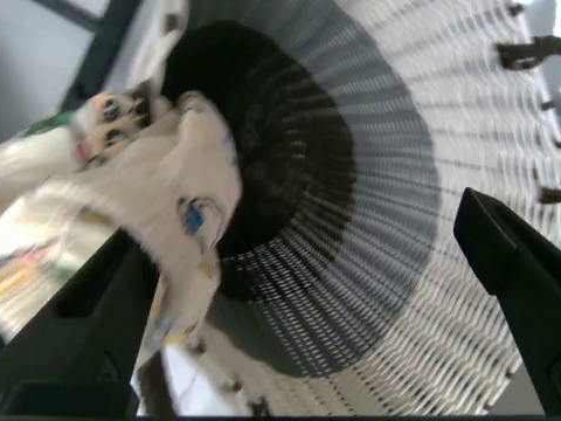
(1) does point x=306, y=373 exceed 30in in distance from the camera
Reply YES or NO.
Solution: NO
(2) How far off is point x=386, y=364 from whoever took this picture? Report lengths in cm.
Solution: 45cm
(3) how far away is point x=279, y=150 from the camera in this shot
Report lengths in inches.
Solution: 24in
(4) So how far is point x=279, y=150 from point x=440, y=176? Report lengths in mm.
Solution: 268mm
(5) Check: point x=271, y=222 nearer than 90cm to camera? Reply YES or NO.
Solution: YES
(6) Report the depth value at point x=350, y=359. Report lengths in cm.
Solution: 47cm
